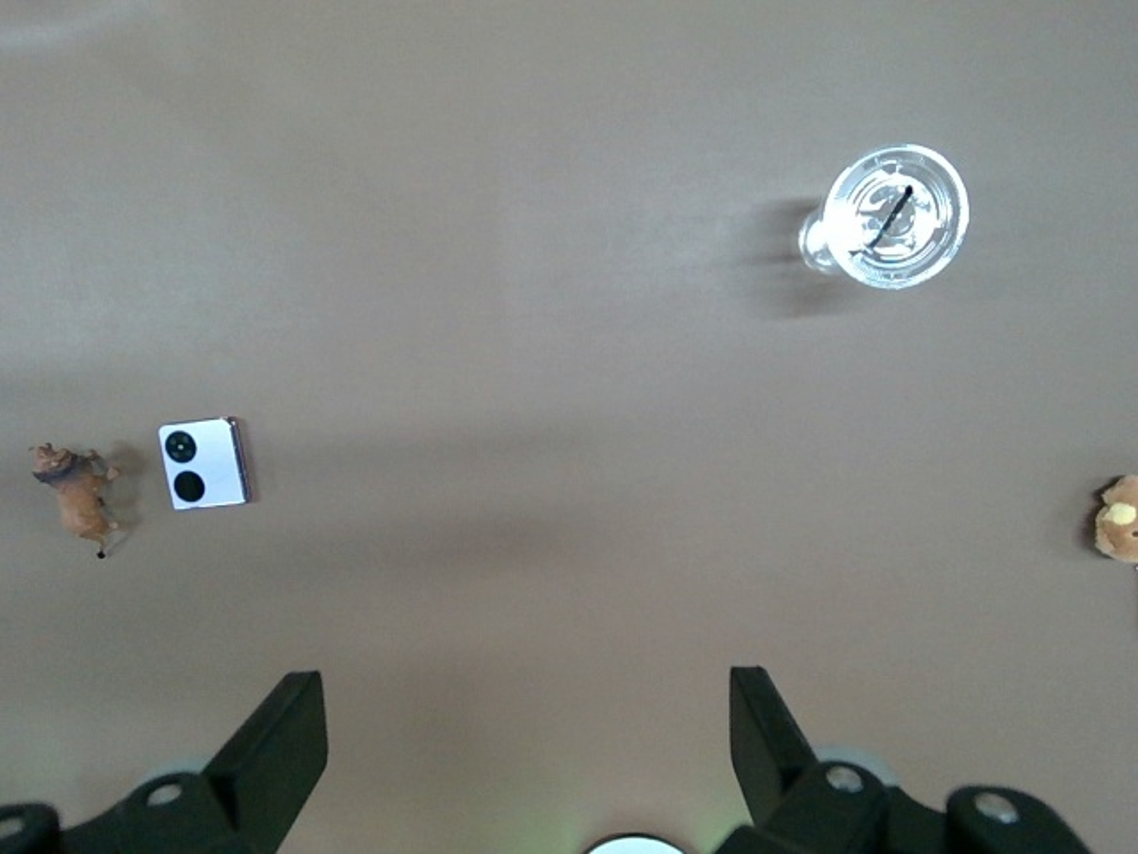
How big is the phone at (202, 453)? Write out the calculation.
True span ≈ 8.3 cm
Opposite edges: (197, 421), (211, 505)
Span in pixels = √((211 - 197)² + (505 - 421)²) = 85 px
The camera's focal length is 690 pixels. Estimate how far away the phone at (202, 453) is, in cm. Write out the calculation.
Depth = focal length × true span / span in pixels = 690 × 8.3 / 85 = 67.4 cm
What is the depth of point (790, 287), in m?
0.618
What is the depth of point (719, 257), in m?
0.618
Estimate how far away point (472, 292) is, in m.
0.637
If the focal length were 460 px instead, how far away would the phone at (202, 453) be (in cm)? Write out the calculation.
Depth = focal length × true span / span in pixels = 460 × 8.3 / 85 = 44.9 cm
